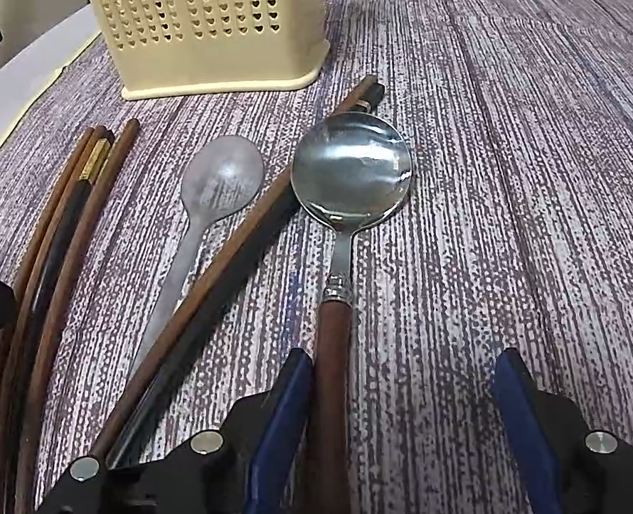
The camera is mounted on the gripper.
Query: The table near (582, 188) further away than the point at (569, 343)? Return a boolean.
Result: True
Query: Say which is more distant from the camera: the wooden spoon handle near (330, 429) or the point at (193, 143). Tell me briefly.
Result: I'd go with the point at (193, 143).
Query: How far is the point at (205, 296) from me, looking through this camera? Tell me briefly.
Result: Somewhere near 14.6 cm.
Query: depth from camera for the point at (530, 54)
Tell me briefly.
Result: It's 23.3 cm away.
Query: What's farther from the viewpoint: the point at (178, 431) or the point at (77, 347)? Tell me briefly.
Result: the point at (77, 347)
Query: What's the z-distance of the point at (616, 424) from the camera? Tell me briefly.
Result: The depth is 10.1 cm.
